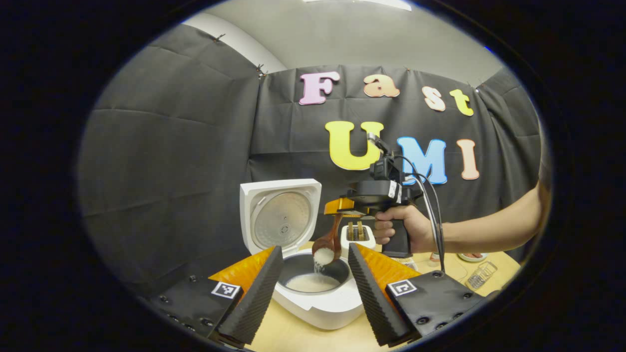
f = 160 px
Is the spot at <216, 114> or is the toaster at pixel <358, 236> the farther one from the camera?
A) the toaster at pixel <358, 236> B) the spot at <216, 114>
B) the spot at <216, 114>
how far away is the rice cooker at pixel <314, 283> from the camera in this shot
A) 1422 millimetres B) 447 millimetres C) 2537 millimetres D) 797 millimetres
B) 447 millimetres
So how far away from us is the spot at <274, 69> in this picture?
A) 1675 millimetres B) 790 millimetres
A) 1675 millimetres
the depth at the spot at <296, 245>?
A) 251 millimetres B) 489 millimetres C) 951 millimetres D) 129 millimetres
B) 489 millimetres
